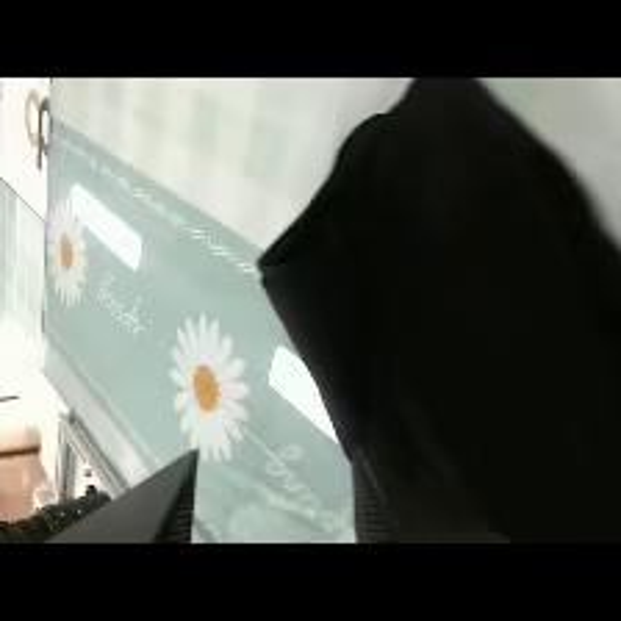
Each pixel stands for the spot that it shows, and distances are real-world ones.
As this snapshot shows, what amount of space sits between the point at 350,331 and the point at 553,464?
126 millimetres

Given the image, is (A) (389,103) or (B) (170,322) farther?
(B) (170,322)

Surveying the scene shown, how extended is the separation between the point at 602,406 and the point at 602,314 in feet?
0.13

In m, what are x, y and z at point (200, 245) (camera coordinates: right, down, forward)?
(-0.056, -0.081, 0.514)

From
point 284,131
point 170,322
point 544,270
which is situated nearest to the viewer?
point 544,270

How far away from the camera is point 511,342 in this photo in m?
0.30

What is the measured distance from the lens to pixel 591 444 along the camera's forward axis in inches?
10.83

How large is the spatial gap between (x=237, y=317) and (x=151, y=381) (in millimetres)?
175

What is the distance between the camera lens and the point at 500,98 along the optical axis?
0.921 ft

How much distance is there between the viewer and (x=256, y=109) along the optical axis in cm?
42.9

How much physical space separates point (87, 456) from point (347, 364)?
1.552ft

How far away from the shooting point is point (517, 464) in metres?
0.30

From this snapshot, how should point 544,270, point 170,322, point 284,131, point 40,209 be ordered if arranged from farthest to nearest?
point 40,209, point 170,322, point 284,131, point 544,270

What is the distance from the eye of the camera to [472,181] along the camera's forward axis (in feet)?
0.99

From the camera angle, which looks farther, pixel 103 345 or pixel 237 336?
pixel 103 345

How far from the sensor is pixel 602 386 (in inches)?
10.56

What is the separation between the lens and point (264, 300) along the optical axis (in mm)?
454

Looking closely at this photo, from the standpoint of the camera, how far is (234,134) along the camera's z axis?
0.45 m

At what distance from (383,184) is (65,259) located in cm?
52.2

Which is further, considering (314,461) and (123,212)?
(123,212)

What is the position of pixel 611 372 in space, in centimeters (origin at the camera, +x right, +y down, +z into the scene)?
(14.2, 1.2, 26.5)

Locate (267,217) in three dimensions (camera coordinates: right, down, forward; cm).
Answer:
(-0.1, -8.8, 43.7)

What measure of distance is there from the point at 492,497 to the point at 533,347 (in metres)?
0.08
